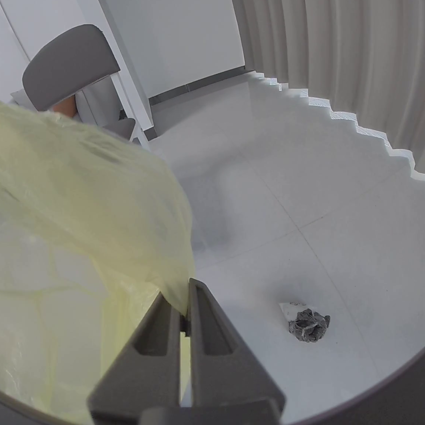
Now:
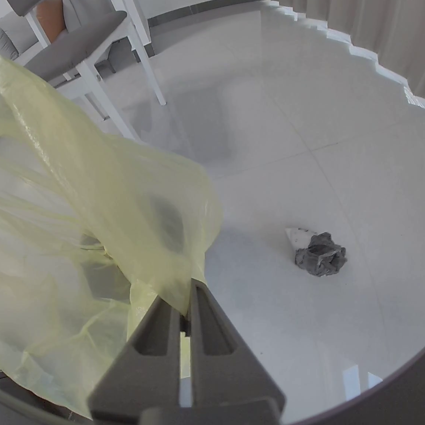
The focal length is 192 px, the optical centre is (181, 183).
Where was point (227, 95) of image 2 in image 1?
[223, 179]
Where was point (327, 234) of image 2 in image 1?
[308, 311]
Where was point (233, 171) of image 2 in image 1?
[232, 254]
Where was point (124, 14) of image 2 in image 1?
[132, 121]
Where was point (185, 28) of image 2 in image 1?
[183, 107]
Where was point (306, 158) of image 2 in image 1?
[295, 236]
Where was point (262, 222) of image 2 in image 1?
[258, 299]
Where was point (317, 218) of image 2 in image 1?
[307, 291]
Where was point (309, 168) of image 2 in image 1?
[298, 245]
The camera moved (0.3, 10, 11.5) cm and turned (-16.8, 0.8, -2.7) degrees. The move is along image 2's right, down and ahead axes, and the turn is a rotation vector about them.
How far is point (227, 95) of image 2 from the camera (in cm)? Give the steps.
Same point in image 1: (223, 179)
Lens distortion: too large to triangulate
Estimated depth ≈ 76.6 cm
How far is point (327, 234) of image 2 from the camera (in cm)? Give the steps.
Same point in image 1: (308, 311)
Lens distortion: too large to triangulate
Estimated depth ≈ 29.7 cm
